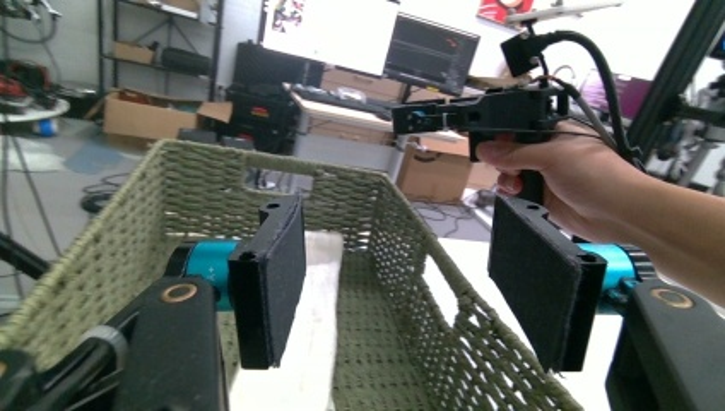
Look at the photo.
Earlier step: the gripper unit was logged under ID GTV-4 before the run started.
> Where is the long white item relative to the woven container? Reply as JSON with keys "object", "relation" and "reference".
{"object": "long white item", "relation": "in", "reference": "woven container"}
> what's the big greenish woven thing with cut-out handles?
a woven basket
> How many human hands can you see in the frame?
There is one human hand in view.
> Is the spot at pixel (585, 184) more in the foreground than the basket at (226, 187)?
yes
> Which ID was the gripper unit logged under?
GTV-4
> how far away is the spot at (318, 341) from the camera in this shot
32 cm
